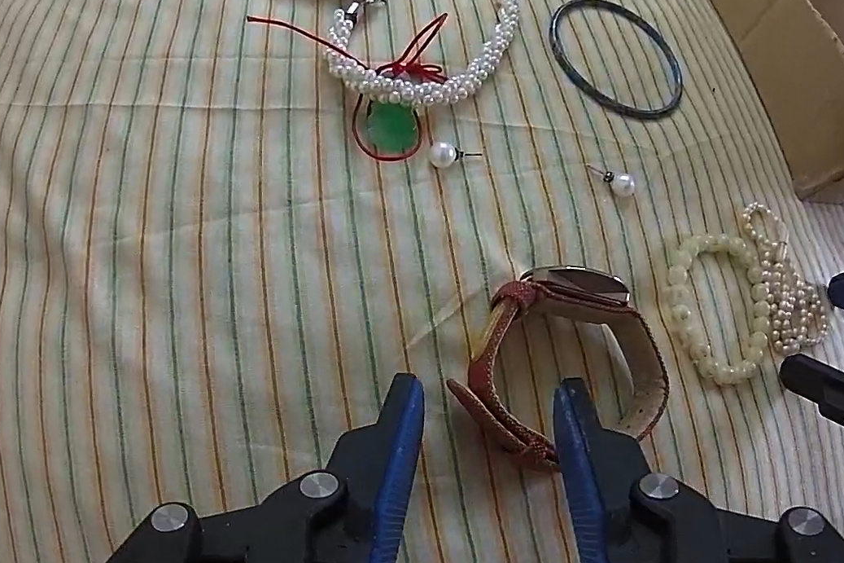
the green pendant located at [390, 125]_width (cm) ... 1.8
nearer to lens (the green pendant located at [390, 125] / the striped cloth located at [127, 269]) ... striped cloth
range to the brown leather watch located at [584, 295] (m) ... 0.136
